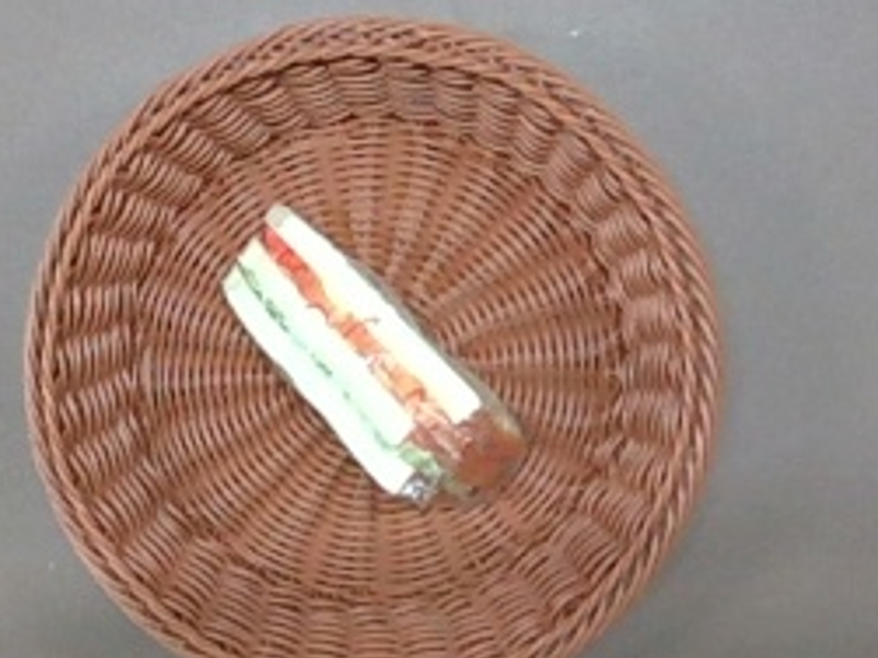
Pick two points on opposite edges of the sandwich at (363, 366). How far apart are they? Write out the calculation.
Real size ≈ 5.0 cm
Edges: (320, 411), (410, 318)
Size in pixels = sqrt((410 - 320)^2 + (411 - 318)^2) = 129 px
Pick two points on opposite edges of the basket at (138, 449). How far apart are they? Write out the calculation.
Real size ≈ 29.1 cm
Edges: (26, 365), (718, 365)
Size in pixels = 718 - 26 = 692 px
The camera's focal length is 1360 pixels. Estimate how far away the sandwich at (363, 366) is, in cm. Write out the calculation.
Depth = focal length * real size / size in pixels = 1360 * 5.0 / 129 = 52.7 cm
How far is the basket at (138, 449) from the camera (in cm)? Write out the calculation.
Depth = focal length * real size / size in pixels = 1360 * 29.1 / 692 = 57.2 cm
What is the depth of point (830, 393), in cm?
61.7
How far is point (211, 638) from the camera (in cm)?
59.1
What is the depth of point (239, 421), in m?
0.619
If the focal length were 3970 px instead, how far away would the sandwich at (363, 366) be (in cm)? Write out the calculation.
Depth = focal length * real size / size in pixels = 3970 * 5.0 / 129 = 153.9 cm
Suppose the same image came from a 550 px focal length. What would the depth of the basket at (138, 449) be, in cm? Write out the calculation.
Depth = focal length * real size / size in pixels = 550 * 29.1 / 692 = 23.1 cm
